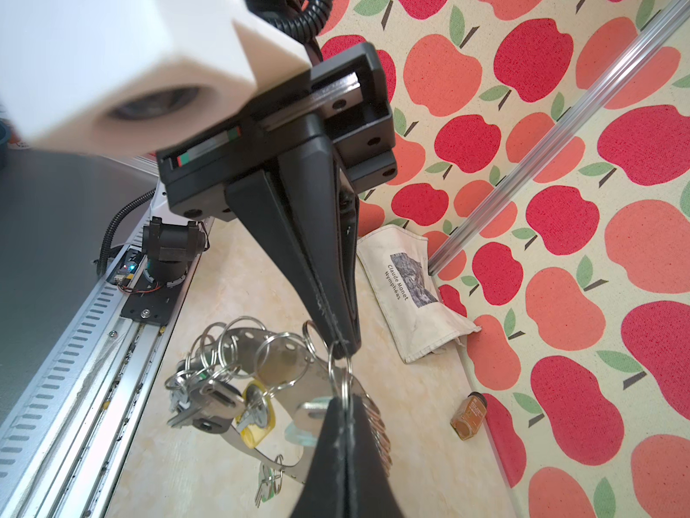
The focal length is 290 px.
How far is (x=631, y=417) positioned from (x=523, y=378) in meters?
0.196

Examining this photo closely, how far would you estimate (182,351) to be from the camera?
48.6cm

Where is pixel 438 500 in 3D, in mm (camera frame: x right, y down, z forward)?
(170, 409, 544)

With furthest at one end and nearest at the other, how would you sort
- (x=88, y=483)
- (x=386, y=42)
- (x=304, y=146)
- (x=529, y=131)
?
(x=529, y=131) > (x=386, y=42) > (x=88, y=483) > (x=304, y=146)

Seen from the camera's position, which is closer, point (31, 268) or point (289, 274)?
point (289, 274)

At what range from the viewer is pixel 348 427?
0.260 ft

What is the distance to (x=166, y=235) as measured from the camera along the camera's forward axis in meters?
0.444

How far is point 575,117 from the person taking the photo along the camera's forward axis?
0.710 m

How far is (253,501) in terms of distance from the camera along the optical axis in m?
0.416

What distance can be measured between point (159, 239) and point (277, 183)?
415mm

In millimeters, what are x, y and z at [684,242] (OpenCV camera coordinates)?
(605, -28, 518)

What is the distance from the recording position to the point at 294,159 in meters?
0.107

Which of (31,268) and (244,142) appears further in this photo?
(31,268)

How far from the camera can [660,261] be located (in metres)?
0.538

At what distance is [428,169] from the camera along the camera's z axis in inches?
31.73

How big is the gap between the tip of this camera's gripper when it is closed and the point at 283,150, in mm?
88

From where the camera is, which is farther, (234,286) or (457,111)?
(457,111)

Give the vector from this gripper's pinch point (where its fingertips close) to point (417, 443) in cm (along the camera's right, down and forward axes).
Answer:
(14.7, 29.6, 49.9)

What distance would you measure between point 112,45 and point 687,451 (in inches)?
30.25

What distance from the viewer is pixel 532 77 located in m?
0.659

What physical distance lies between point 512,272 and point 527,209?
168 millimetres

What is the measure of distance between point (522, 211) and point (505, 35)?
413 mm

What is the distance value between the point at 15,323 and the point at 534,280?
3.248ft

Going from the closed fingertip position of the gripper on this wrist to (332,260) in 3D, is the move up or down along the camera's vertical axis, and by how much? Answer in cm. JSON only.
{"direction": "up", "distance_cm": 4.6}

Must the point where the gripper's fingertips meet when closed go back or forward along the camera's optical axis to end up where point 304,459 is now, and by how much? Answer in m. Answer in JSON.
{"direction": "forward", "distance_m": 0.073}

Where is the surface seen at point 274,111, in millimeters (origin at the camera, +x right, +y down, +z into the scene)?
(-28, -56, 114)

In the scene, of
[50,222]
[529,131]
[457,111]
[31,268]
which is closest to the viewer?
[31,268]
